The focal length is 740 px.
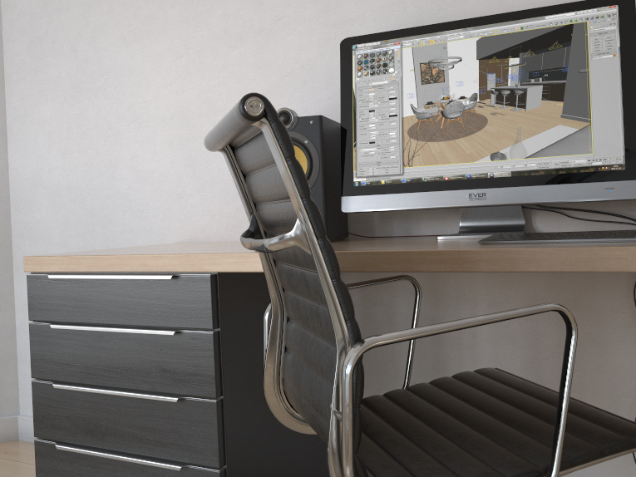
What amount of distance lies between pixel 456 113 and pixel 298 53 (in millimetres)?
614

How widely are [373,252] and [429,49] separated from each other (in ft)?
2.15

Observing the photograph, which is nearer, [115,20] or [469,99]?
[469,99]

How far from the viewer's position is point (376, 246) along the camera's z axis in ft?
5.23

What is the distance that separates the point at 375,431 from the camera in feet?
4.32

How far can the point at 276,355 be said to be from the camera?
1435 millimetres

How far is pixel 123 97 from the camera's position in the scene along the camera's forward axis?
2.54 metres

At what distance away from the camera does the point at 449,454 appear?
1.15 meters

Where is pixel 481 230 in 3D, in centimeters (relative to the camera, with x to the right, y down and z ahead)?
(42, -2, 189)

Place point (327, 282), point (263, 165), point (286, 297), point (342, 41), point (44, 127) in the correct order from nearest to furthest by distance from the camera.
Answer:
1. point (327, 282)
2. point (263, 165)
3. point (286, 297)
4. point (342, 41)
5. point (44, 127)

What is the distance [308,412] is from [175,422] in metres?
0.57

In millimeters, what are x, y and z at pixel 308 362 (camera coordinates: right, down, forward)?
(-17, 211, 1261)

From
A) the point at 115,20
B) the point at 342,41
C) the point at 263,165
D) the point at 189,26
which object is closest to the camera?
the point at 263,165

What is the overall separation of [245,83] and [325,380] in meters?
1.34

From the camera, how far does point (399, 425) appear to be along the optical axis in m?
1.33

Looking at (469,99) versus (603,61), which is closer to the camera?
(603,61)

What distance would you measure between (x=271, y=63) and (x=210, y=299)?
2.95 ft

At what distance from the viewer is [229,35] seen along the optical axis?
230 cm

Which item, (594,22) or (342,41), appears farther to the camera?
(342,41)

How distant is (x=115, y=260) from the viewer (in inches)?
70.0

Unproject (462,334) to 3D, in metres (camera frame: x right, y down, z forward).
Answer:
(0.38, 0.25, 1.97)

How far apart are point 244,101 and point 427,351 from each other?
1.23 m

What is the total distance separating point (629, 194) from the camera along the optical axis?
5.27ft
